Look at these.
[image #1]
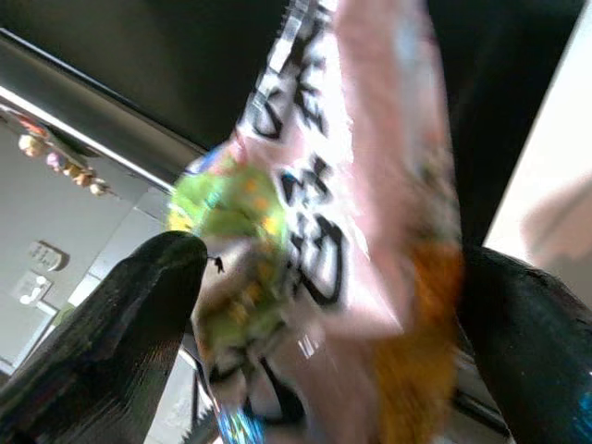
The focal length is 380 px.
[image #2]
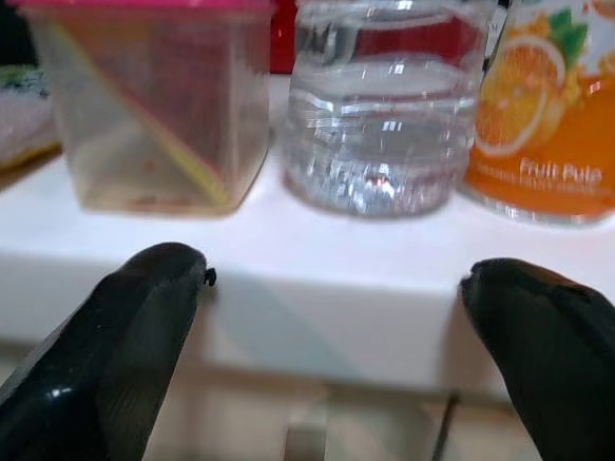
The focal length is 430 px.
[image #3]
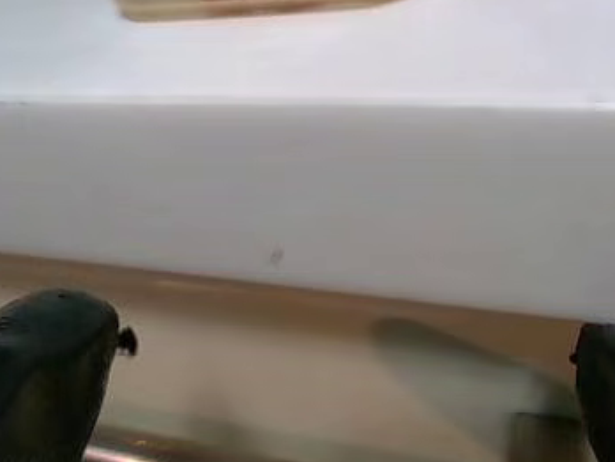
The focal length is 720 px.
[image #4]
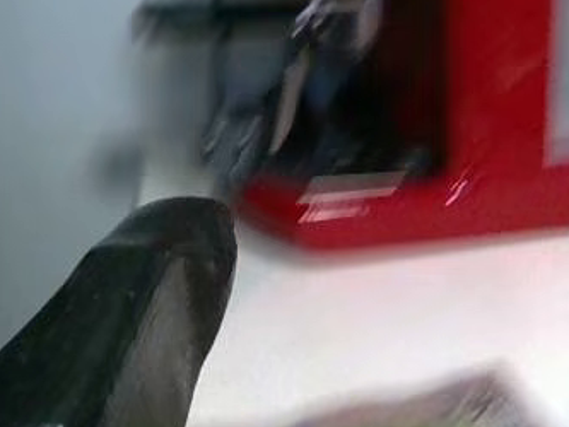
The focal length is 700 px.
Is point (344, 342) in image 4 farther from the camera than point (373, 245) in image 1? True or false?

True

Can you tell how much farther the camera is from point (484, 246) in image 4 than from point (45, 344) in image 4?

0.346 meters

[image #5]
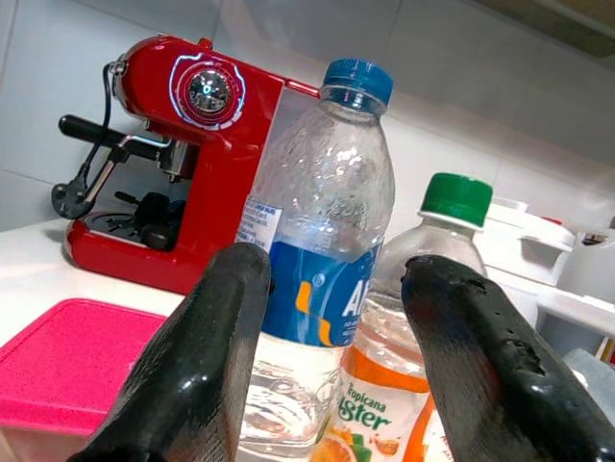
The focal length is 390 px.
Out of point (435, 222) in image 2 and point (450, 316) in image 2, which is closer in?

Point (450, 316) in image 2

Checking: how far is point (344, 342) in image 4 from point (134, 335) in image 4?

0.263 meters

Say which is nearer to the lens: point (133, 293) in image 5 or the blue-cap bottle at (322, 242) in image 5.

The blue-cap bottle at (322, 242) in image 5

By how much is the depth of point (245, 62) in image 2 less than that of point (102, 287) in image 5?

0.276 meters

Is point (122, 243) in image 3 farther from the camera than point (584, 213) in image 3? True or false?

True

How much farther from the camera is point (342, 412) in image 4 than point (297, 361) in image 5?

0.106 meters

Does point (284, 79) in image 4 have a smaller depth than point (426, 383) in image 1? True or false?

False

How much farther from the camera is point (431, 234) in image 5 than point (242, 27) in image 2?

0.059 meters

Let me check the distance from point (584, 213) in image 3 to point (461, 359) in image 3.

0.050 meters

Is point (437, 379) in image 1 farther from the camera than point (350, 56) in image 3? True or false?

False

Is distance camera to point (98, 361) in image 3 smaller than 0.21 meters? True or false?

True

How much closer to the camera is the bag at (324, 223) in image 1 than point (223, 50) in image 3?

0.029 meters

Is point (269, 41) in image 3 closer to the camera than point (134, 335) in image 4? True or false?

False

